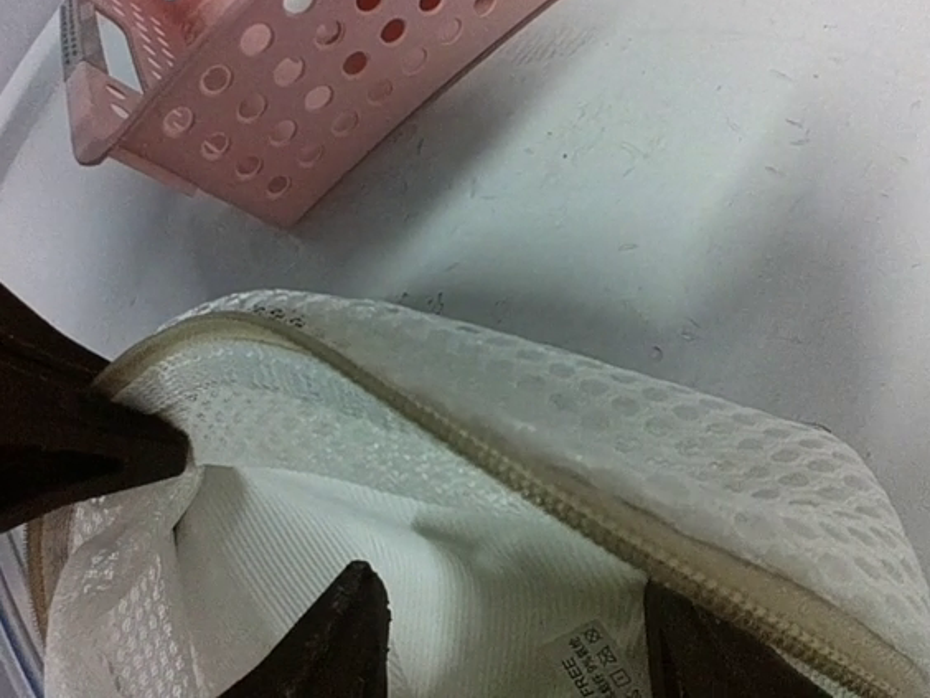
1. What's the horizontal offset of the pink basket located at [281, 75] from the tool tip in this view? Answer in meters. Round it. Digits only. Count right as positive.
-0.07
2. What advance is still needed to bring the fingertips level with the pink basket? Answer in meters. Round it. Digits only.
0.09
3. Up or down in the image to point at the pink basket?
up
